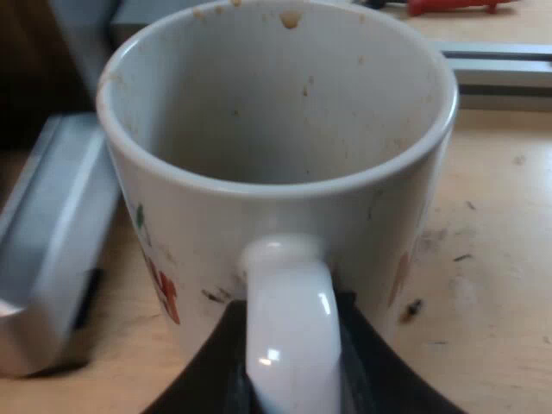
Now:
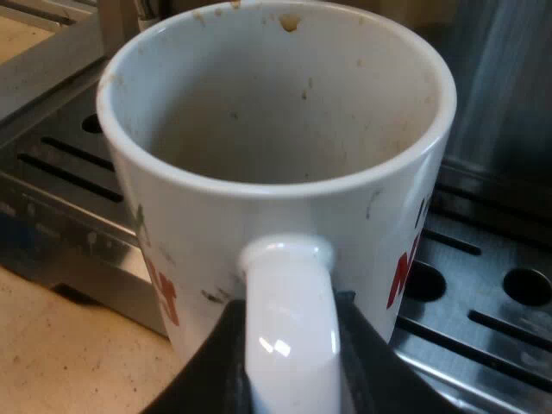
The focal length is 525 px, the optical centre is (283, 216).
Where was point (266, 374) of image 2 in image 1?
moved
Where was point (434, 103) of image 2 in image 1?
moved
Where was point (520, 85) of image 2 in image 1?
out of view
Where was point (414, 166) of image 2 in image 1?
moved
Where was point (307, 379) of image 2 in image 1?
moved
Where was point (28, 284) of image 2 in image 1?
out of view
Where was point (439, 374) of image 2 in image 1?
out of view
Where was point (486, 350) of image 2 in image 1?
out of view
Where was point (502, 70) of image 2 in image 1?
out of view
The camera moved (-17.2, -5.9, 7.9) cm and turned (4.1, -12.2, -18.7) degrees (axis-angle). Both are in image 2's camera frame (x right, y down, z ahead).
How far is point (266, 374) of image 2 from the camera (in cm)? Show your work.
Same point in image 1: it moved, so can't triangulate
Depth ≈ 8.4 cm
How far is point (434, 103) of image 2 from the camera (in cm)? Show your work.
Same point in image 1: it moved, so can't triangulate
Depth ≈ 12.6 cm
